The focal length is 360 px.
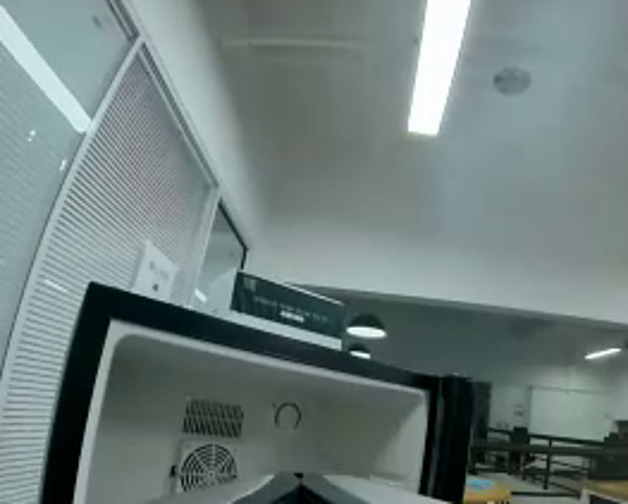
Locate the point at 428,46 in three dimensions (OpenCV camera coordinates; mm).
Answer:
(571, -1029, 1686)

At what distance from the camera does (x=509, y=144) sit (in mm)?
2624

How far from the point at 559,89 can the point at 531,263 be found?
4.838 ft

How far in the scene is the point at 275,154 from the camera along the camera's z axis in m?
3.200

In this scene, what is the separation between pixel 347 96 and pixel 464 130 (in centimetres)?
90.7

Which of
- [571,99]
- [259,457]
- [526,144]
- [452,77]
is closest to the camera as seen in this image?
[259,457]

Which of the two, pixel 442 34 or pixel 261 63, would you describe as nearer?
pixel 442 34

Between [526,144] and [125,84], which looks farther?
[526,144]

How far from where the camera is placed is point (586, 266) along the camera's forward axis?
293.0 cm

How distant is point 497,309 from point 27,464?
3189 millimetres

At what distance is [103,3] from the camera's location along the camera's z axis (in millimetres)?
1075

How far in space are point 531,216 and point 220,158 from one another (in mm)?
2717

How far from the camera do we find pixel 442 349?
4387 millimetres

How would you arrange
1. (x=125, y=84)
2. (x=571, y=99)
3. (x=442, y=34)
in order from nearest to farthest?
(x=125, y=84) < (x=442, y=34) < (x=571, y=99)

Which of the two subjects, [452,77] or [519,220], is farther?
[519,220]

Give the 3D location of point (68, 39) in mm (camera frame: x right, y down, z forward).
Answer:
(-762, -702, 946)

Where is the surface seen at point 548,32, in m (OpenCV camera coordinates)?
(1.371, -1.321, 1.820)

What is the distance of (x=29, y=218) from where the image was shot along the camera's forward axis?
34.35 inches

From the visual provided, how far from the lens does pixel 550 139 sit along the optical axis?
2482mm

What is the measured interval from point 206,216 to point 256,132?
3.513 ft

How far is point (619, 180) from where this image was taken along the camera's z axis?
101.55 inches

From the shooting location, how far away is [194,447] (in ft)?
1.363

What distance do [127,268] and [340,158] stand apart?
2.252 meters
